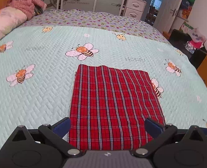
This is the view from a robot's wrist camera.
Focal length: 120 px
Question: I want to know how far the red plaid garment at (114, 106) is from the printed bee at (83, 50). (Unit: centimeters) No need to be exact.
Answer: 38

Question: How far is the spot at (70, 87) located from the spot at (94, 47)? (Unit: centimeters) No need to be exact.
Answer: 32

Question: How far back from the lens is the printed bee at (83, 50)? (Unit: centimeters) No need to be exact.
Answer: 58

